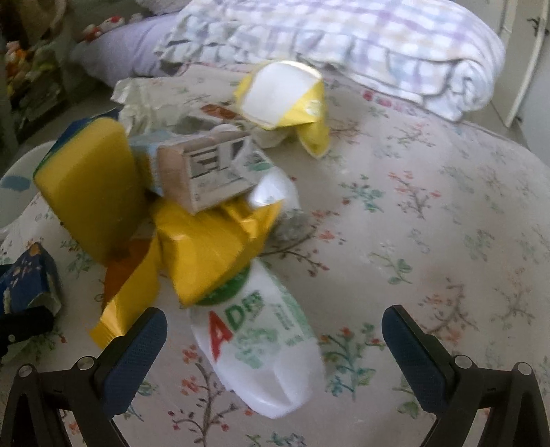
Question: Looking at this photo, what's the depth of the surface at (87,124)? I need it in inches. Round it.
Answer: Approximately 4 inches.

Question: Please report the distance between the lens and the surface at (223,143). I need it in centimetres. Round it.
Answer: Approximately 13 centimetres.

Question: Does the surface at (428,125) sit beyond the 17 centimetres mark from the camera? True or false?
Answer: True.

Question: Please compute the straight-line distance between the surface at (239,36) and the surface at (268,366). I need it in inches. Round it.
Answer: Approximately 18 inches.

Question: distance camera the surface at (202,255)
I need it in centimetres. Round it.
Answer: Approximately 12 centimetres.

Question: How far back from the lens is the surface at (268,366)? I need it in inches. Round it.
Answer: Approximately 4 inches.

